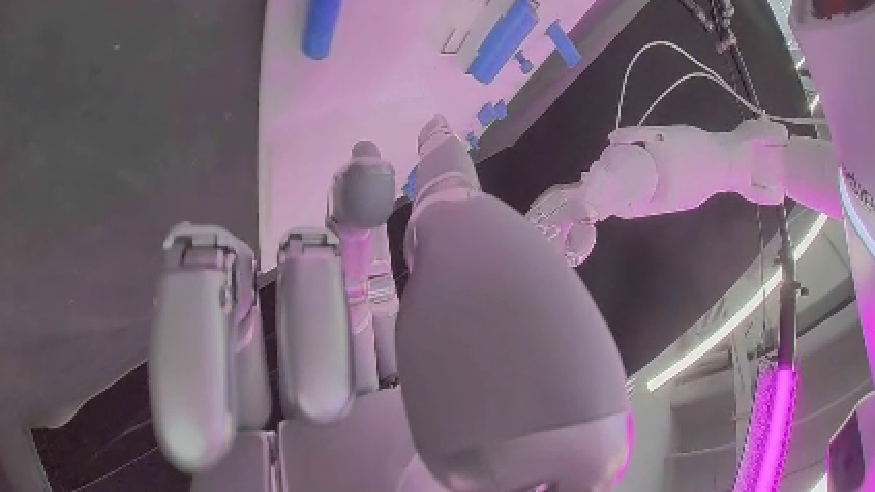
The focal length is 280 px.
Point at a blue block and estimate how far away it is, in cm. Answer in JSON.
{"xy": [520, 19], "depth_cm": 16.8}
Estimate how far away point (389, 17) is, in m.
0.140
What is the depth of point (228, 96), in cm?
11.3
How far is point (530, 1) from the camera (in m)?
0.172
